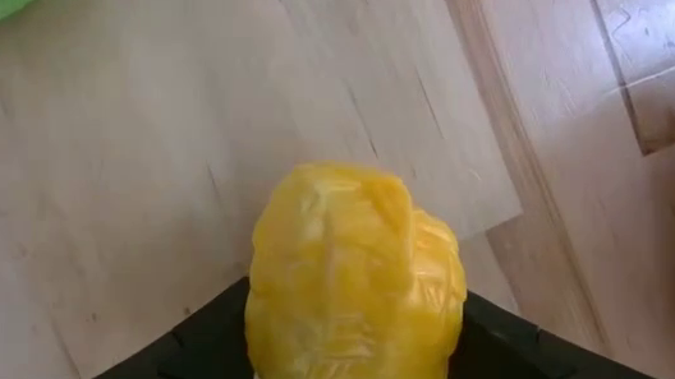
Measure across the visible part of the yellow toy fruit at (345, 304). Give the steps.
True size ≈ 4.2 cm
Edges: (250, 295), (461, 316)
Size in pixels = sqrt((461 - 250)^2 + (316 - 295)^2) = 212 px
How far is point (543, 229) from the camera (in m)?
0.125
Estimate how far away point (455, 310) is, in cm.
8.3
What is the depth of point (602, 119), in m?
0.125
